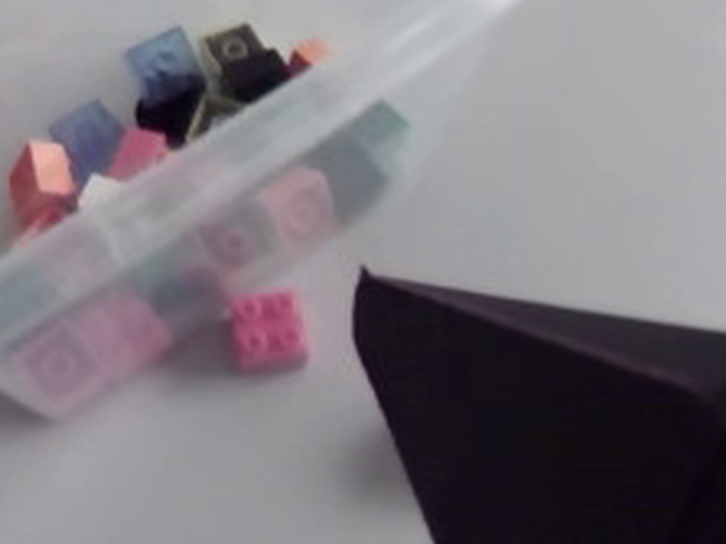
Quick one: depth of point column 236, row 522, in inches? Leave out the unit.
12.1
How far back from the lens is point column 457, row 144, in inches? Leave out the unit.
16.3
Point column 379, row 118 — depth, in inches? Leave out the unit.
11.1
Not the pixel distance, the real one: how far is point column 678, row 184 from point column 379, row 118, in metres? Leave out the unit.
0.236
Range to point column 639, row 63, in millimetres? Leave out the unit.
465
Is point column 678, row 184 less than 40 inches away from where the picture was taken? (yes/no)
yes
